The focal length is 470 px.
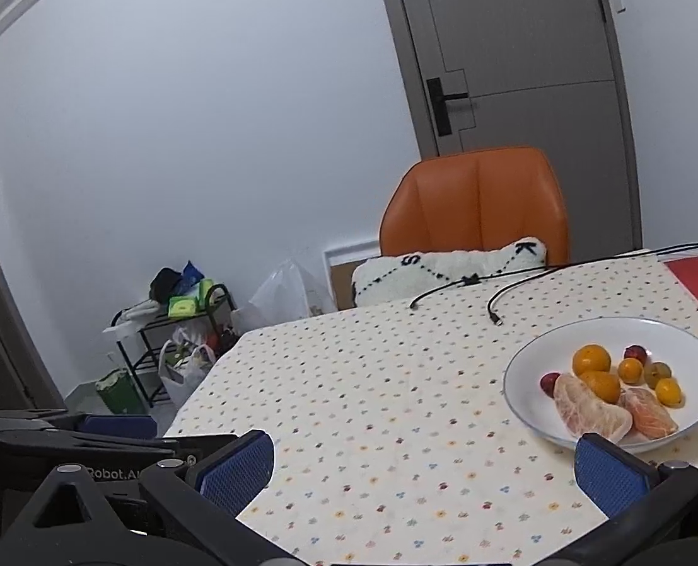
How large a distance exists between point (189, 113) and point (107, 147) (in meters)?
0.503

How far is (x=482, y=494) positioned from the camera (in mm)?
341

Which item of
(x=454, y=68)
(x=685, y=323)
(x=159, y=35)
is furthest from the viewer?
(x=159, y=35)

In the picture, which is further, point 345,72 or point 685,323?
point 345,72

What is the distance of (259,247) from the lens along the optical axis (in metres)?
2.118

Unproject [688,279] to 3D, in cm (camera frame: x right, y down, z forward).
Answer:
(48.1, -1.4, 54.8)

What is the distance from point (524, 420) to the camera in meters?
0.353

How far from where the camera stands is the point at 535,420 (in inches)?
14.81

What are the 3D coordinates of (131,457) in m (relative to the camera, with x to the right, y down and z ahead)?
(-0.093, 0.069, 0.171)

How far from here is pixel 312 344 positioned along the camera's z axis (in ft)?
2.337

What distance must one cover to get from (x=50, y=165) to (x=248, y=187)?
4.041 ft

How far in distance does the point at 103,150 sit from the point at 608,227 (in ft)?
7.862

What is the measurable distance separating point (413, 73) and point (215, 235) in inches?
44.35

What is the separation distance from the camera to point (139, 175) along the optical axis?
6.841 ft

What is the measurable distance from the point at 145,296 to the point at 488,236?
6.119ft

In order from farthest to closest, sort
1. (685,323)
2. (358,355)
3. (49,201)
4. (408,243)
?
(49,201) → (408,243) → (358,355) → (685,323)

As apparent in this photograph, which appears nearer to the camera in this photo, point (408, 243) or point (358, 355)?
point (358, 355)

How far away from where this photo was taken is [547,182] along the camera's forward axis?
0.958m

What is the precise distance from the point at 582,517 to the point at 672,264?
501 millimetres

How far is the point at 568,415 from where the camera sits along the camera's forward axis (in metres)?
0.360

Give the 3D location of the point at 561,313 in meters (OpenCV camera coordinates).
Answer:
(0.273, 0.037, 0.564)

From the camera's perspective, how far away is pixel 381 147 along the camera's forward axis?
187.6 cm

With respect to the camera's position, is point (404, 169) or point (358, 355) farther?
point (404, 169)
